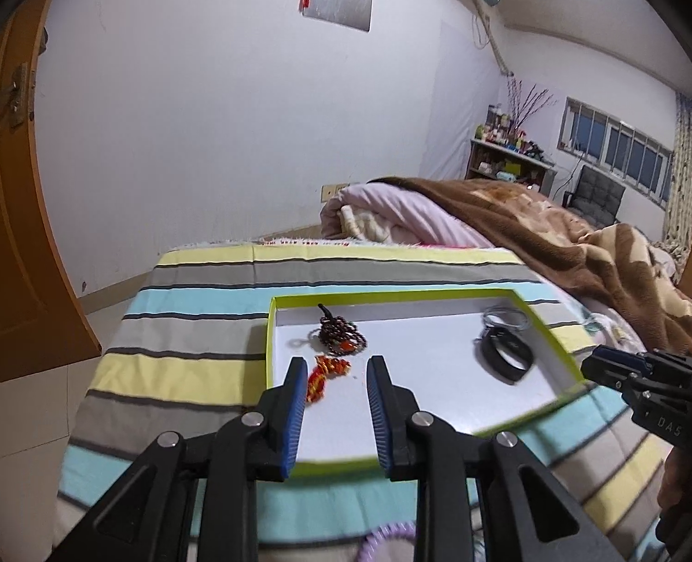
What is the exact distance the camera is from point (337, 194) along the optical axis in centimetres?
72.7

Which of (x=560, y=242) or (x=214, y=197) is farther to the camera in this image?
(x=214, y=197)

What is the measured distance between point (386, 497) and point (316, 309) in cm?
17.2

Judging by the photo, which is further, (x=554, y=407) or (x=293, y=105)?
(x=293, y=105)

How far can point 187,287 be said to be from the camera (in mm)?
288

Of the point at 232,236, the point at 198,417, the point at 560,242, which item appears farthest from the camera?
the point at 232,236

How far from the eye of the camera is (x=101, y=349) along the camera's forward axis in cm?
71.4

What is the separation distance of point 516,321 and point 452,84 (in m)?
2.042

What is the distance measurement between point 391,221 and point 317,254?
0.329 metres

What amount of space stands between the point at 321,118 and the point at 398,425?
1394mm

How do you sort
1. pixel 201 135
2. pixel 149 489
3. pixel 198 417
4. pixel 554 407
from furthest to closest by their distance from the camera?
pixel 201 135 > pixel 554 407 > pixel 198 417 > pixel 149 489

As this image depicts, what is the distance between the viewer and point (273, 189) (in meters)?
1.251

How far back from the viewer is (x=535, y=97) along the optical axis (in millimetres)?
1726

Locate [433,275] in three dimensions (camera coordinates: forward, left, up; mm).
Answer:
(367, -117, 8)

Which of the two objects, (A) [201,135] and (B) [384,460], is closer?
(B) [384,460]

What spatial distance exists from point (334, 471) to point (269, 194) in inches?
50.02

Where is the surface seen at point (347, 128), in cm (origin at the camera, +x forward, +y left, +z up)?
(131.0, -1.3, 78.5)

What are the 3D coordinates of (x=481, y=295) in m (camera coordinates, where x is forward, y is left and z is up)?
(0.299, -0.156, -0.015)

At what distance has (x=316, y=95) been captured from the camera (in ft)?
3.646

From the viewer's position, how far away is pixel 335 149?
4.412 ft

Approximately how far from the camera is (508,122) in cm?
200.0

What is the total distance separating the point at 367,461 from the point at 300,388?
3.13 inches

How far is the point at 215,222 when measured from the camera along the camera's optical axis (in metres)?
1.144
